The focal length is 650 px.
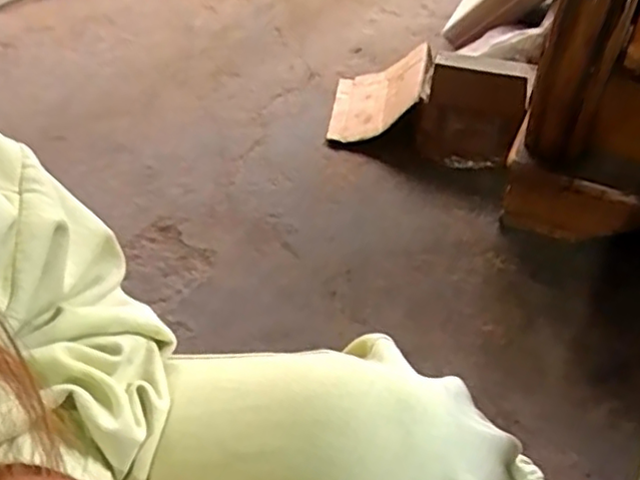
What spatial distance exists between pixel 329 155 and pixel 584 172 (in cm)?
42.3

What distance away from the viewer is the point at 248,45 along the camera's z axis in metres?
1.310

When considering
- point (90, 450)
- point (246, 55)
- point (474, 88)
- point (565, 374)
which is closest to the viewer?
point (90, 450)

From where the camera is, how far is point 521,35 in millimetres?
1031

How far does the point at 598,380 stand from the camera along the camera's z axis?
2.586ft

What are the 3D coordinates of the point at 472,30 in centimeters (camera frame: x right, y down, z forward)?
(28.1, -38.4, 121.0)

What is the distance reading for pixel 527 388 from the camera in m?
0.803

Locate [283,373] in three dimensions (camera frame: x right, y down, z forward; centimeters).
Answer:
(-1.9, 7.0, 33.5)

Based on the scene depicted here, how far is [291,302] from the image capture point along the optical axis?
0.906 meters

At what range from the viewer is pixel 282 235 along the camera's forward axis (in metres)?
0.980

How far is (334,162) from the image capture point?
108.3 centimetres

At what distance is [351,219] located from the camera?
1.016m

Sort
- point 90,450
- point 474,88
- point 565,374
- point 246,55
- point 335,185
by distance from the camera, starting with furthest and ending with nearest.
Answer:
point 246,55 → point 335,185 → point 474,88 → point 565,374 → point 90,450

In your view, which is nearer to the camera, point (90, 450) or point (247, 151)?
point (90, 450)

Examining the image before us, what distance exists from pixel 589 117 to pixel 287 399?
60.1 cm

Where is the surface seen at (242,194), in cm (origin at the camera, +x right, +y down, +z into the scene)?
(-12.6, -7.3, 106.3)

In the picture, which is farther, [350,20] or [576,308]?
[350,20]

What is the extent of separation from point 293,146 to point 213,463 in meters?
0.856

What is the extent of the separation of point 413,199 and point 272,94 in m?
0.376

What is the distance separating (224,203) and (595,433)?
626mm

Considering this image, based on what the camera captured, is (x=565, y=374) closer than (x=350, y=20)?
Yes

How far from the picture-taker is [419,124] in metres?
1.052

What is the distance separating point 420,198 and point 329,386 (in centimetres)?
73.3
